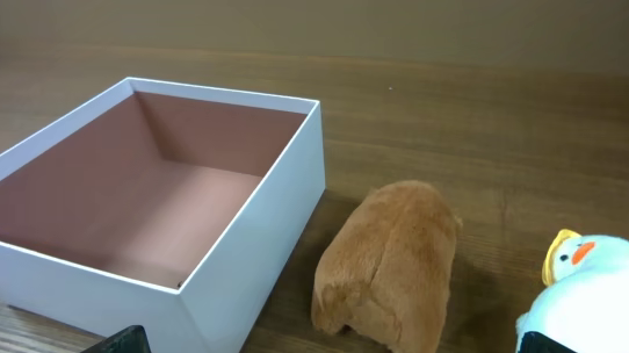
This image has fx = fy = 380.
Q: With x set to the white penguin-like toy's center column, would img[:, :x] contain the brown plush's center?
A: yes
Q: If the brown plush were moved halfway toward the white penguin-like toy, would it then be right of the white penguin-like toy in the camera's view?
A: no
